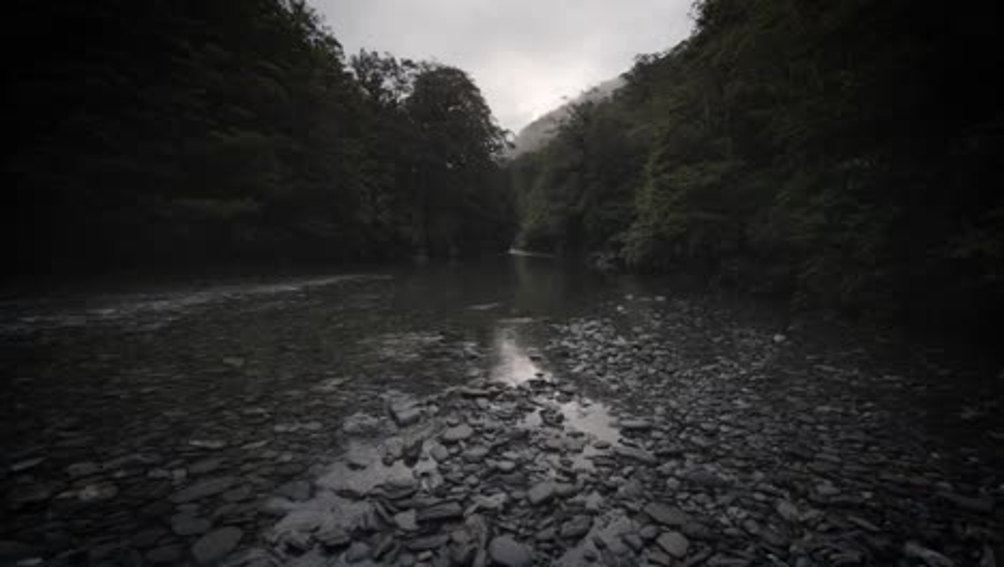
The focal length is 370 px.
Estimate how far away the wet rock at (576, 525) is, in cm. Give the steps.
Edge pixels: (560, 530), (592, 523)
Physical size ~ 19.7 cm
Apparent size = sqrt((592 - 560)**2 + (530 - 523)**2) = 33 px
Distance from the camera = focal length * physical size / apparent size = 370 * 19.7 / 33 = 220.9 cm
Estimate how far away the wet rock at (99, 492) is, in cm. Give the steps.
Edge pixels: (77, 494), (116, 490)
Physical size ~ 26.1 cm
Apparent size = sqrt((116 - 77)**2 + (494 - 490)**2) = 39 px
Distance from the camera = focal length * physical size / apparent size = 370 * 26.1 / 39 = 247.6 cm
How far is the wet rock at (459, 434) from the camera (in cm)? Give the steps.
Edge pixels: (440, 437), (474, 430)
Physical size ~ 32.0 cm
Apparent size = sqrt((474 - 440)**2 + (437 - 430)**2) = 35 px
Distance from the camera = focal length * physical size / apparent size = 370 * 32.0 / 35 = 338.3 cm
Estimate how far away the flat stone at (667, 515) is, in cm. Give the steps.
Edge pixels: (644, 507), (691, 522)
Physical size ~ 31.1 cm
Apparent size = sqrt((691 - 644)**2 + (522 - 507)**2) = 49 px
Distance from the camera = focal length * physical size / apparent size = 370 * 31.1 / 49 = 234.8 cm
